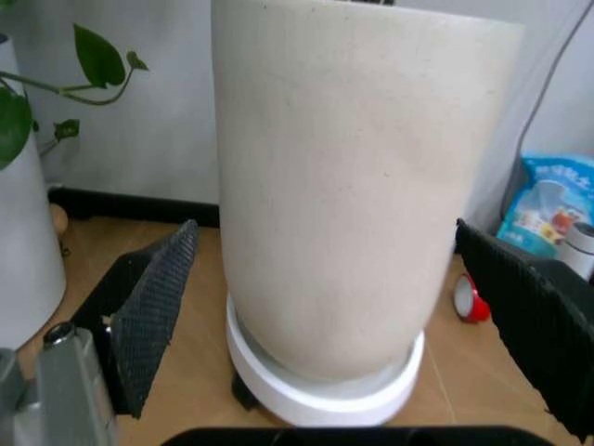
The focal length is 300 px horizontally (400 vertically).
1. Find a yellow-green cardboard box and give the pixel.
No yellow-green cardboard box visible.
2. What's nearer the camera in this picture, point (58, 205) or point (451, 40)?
Point (451, 40).
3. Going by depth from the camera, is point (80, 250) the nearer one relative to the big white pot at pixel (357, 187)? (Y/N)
N.
